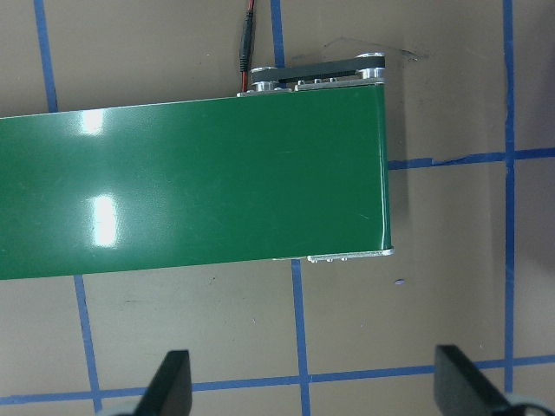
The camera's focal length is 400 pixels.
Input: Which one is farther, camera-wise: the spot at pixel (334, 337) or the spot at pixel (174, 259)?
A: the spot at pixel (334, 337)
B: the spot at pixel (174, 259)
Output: A
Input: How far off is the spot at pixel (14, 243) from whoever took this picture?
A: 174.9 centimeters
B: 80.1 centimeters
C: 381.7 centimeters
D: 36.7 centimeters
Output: D
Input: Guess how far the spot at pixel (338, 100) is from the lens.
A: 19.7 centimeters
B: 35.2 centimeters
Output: B
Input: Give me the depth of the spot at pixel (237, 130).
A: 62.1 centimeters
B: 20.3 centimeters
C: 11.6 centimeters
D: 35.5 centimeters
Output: D
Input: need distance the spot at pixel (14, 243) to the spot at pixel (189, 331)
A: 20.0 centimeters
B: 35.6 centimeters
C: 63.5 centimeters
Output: A
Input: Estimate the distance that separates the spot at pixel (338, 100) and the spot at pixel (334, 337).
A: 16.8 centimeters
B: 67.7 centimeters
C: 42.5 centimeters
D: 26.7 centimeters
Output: D
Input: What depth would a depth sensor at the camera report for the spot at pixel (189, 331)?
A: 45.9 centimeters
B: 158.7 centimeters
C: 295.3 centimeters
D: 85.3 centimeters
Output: A
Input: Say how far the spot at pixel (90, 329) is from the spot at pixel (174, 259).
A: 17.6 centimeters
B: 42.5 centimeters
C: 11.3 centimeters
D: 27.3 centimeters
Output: A
